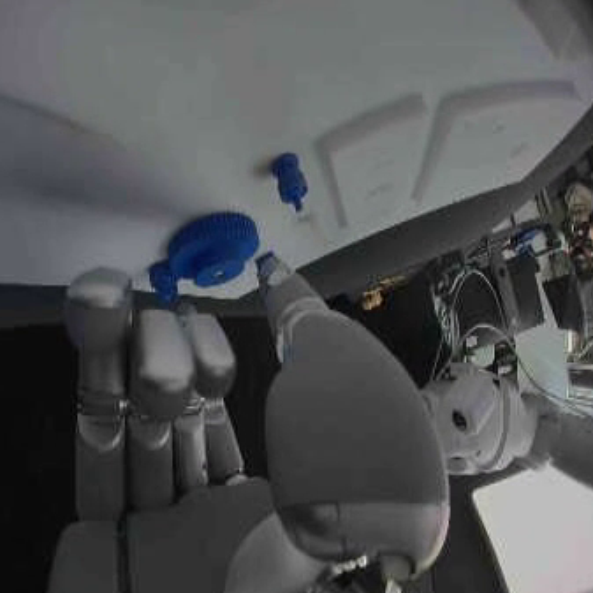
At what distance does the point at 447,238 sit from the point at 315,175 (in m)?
0.390

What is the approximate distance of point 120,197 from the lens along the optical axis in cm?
7.9

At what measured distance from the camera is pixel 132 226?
99mm

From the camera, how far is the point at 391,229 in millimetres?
270

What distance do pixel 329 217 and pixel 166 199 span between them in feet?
0.403

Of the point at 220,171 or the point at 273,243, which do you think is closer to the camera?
the point at 220,171

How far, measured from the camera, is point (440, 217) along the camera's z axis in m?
0.280

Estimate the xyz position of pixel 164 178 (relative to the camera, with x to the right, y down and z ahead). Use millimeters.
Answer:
(-52, -41, 84)

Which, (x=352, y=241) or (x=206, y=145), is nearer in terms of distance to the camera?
(x=206, y=145)

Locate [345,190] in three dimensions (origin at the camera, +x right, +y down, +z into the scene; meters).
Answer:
(0.031, -0.052, 0.142)

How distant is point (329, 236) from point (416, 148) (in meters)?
0.110

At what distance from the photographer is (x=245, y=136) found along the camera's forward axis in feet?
0.277

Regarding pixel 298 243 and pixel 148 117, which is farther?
pixel 298 243

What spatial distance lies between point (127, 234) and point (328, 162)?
4.18 inches

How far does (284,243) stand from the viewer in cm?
20.1

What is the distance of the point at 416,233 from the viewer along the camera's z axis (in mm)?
315

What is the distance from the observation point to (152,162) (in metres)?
0.074

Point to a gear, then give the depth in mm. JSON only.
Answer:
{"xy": [210, 247], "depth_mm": 132}
